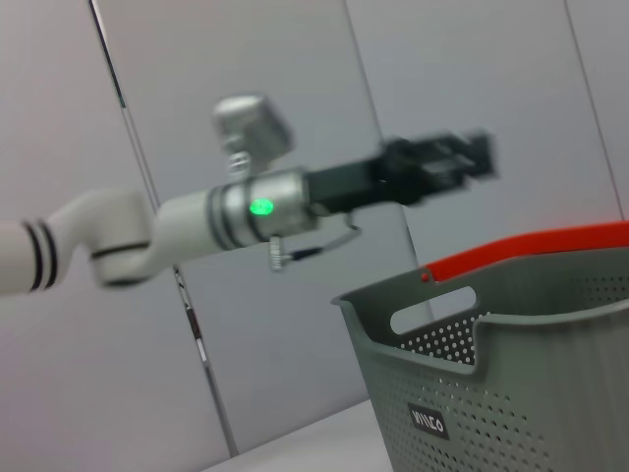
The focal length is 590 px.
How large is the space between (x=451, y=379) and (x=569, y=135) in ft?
1.093

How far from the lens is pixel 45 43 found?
824 millimetres

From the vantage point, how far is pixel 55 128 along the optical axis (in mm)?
822

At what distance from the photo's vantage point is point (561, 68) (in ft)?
1.995

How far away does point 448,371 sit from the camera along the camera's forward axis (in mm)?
409

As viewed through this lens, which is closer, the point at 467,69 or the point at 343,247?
the point at 467,69

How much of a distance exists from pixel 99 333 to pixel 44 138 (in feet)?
0.910

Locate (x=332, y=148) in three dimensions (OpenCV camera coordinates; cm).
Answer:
(1.9, -14.0, 94.0)

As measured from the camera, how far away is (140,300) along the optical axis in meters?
0.843

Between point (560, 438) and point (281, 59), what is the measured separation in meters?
0.730

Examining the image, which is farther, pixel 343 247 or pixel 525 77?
pixel 343 247

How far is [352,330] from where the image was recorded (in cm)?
57.8

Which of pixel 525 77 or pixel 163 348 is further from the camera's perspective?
pixel 163 348

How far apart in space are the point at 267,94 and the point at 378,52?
0.590 feet

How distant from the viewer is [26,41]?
32.15 inches

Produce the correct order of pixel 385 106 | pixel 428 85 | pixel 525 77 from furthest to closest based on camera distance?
1. pixel 385 106
2. pixel 428 85
3. pixel 525 77

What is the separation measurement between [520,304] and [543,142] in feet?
0.604

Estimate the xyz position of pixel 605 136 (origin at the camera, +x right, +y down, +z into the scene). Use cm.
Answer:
(27.6, -9.8, 58.2)

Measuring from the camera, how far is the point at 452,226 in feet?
2.789

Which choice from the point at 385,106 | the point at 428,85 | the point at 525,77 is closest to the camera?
the point at 525,77

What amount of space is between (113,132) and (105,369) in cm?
33.1

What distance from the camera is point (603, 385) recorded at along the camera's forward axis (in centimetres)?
31.1

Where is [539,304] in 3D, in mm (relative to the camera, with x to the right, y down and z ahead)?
(246, 75, 675)
